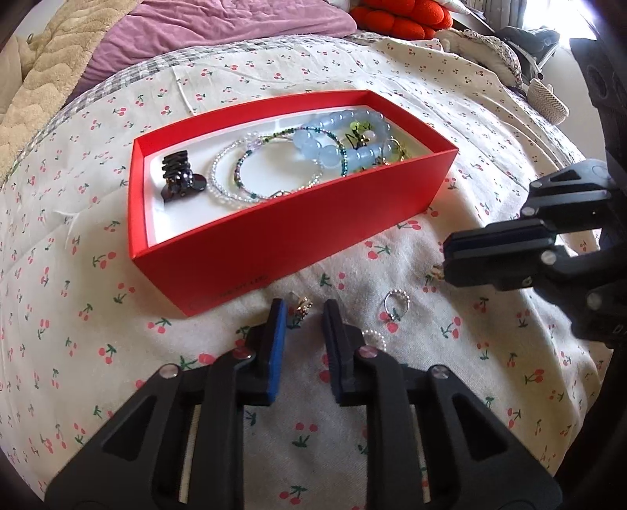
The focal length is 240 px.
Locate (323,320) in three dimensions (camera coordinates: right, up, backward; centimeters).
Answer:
(1.0, -3.4, -11.0)

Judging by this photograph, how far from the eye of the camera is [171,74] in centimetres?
21.7

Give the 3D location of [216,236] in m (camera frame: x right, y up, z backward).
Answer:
(-0.030, 0.004, -0.080)

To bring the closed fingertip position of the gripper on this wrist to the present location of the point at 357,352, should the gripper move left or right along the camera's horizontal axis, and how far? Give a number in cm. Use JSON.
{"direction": "right", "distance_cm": 1.9}

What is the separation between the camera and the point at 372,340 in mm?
112

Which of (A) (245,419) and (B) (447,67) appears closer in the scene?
(A) (245,419)

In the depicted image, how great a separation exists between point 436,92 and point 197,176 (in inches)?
16.50

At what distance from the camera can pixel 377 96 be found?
159 mm

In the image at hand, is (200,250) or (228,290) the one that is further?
(228,290)

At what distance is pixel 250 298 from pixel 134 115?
0.267 meters

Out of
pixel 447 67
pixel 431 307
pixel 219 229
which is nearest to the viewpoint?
pixel 219 229

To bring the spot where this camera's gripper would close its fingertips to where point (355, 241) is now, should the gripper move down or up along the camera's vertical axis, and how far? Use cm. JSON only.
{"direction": "up", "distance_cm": 3.9}

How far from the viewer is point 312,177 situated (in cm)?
12.1

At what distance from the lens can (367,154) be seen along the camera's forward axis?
0.127m

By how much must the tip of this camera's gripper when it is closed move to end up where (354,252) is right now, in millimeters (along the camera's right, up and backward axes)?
(30, 32, -7)

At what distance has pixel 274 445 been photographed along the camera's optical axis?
8.0cm

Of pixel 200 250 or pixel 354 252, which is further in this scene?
pixel 354 252

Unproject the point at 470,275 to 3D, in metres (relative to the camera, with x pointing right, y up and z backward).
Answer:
(0.072, -0.012, -0.084)

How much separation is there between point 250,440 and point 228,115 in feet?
0.582

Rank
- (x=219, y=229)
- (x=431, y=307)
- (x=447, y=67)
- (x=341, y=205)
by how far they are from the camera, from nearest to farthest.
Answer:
1. (x=219, y=229)
2. (x=341, y=205)
3. (x=431, y=307)
4. (x=447, y=67)

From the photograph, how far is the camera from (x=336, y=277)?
0.128 metres

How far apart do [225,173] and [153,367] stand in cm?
10.7

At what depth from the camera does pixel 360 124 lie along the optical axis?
5.96 inches

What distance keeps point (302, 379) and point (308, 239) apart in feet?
0.217

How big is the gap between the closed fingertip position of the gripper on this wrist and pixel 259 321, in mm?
27

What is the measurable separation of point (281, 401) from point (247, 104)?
0.167 m

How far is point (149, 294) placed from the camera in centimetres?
11.0
